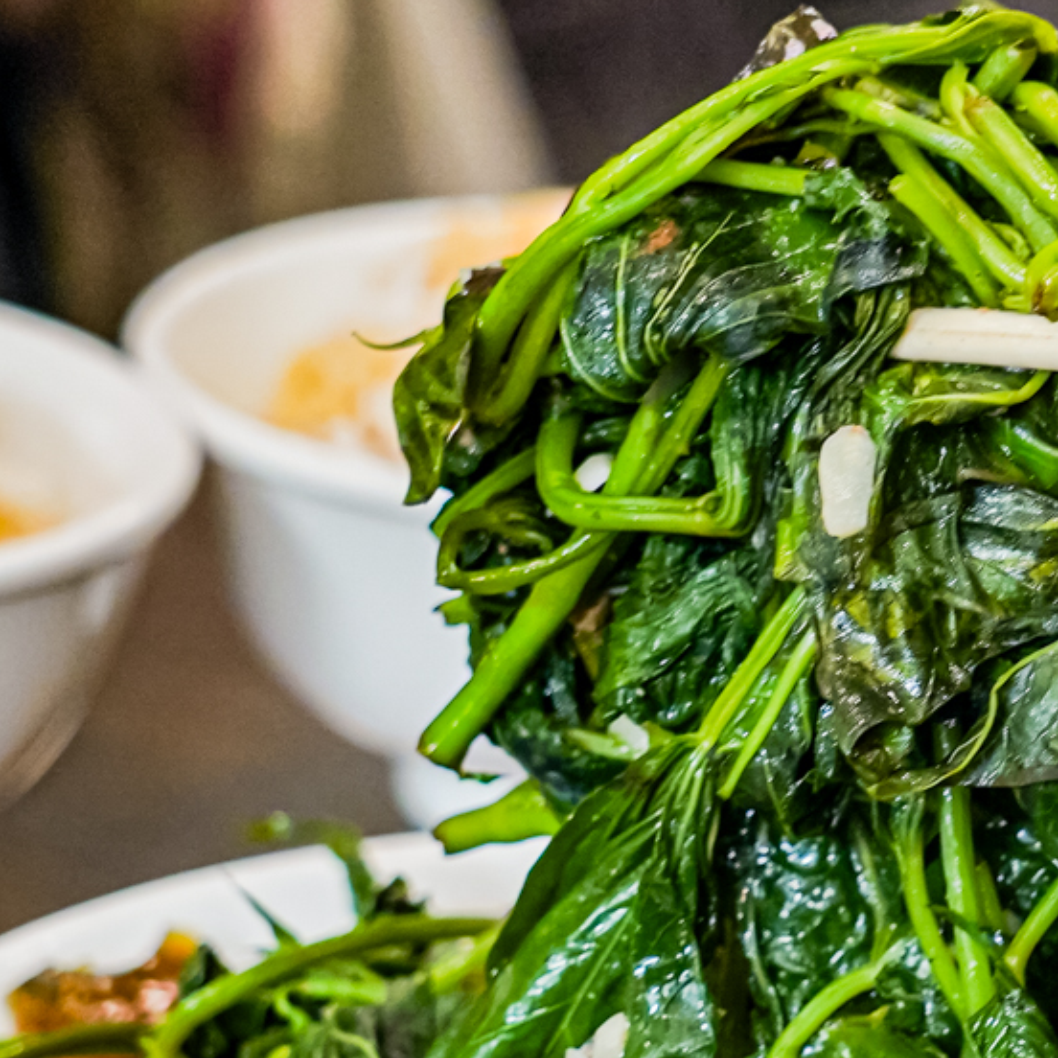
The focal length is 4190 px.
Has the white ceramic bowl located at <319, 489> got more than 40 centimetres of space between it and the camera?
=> yes
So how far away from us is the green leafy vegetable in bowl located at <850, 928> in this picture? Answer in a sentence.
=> Seen from the camera, the green leafy vegetable in bowl located at <850, 928> lies at a depth of 44.8 centimetres.
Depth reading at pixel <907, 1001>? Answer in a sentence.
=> The camera is separated from pixel <907, 1001> by 43.9 centimetres.
